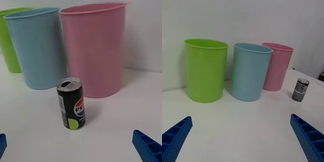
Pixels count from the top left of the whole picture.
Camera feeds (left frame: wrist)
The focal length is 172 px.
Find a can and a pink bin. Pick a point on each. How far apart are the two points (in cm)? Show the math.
Can: at (70, 103), depth ≈ 33.7 cm
Pink bin: at (93, 49), depth ≈ 39.5 cm
Difference in the image plane ≈ 13.1 cm
Depth difference = 39.5 - 33.7 = 5.8 cm
Straight-line distance = √(difference in the image plane² + depth difference²) = √(13.1² + 5.8²) = 14.3 cm
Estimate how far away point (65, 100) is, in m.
0.335
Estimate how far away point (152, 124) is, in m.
0.359
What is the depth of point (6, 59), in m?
0.664
